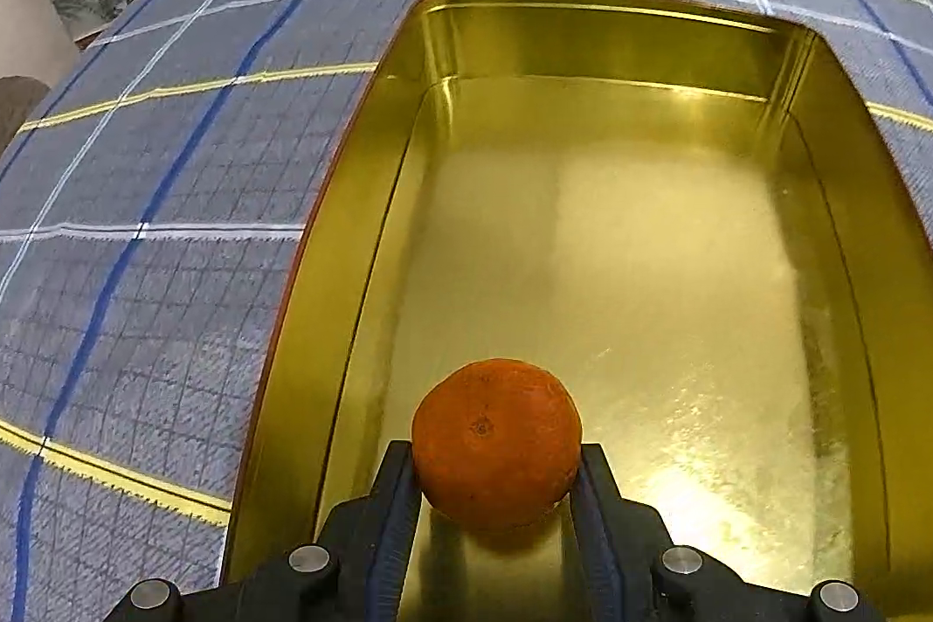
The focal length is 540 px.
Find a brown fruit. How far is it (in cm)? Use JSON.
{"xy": [497, 433], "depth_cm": 10.7}
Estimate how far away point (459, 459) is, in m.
0.106
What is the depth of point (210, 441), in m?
0.158
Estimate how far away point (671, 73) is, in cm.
21.4
